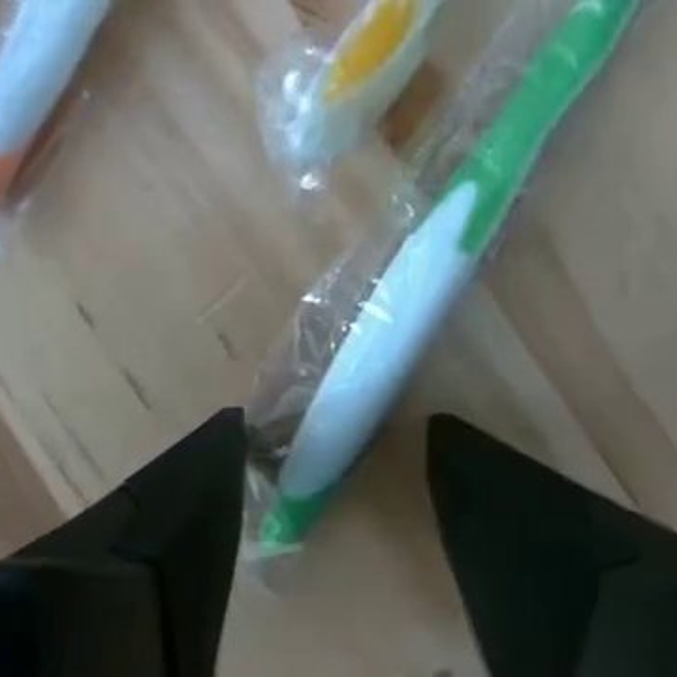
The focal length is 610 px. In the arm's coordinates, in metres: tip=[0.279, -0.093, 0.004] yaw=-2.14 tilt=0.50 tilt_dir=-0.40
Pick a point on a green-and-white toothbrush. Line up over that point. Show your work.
Green-and-white toothbrush: at (414, 318)
Going straight down, the gripper lands at: (343, 450)
Offset right in the picture: about 0.013 m
Offset up in the picture: about 0.021 m
Picture right, in the arm's axes = (cos(yaw), sin(yaw)) = (cos(-2.14), sin(-2.14)) = (-0.539, -0.842)
Picture up, in the arm's axes = (-sin(yaw), cos(yaw)) = (0.842, -0.539)
Move = offset right * picture right + offset up * picture up = 0.013 * (-0.539, -0.842) + 0.021 * (0.842, -0.539) = (0.011, -0.022) m
New position = tip + move = (0.279, -0.093) + (0.011, -0.022) = (0.290, -0.115) m
Length of the move = sqrt(0.011^2 + (-0.022)^2) = 0.025 m
Lined up to begin with (within 0.02 m)? 0.025 >= 0.02, so no
